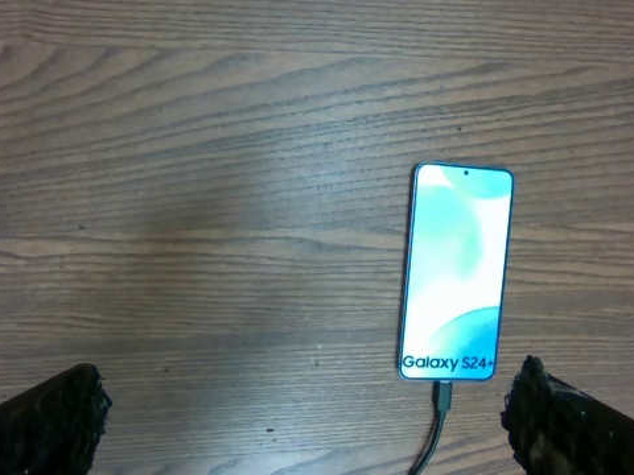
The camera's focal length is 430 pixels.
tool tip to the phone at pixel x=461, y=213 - 9.6in.
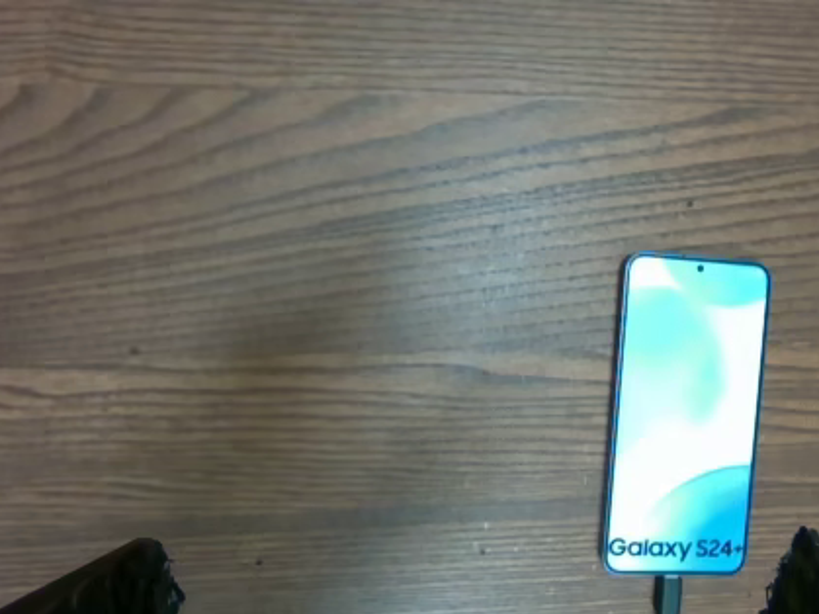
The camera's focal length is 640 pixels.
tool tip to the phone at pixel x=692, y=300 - 9.6in.
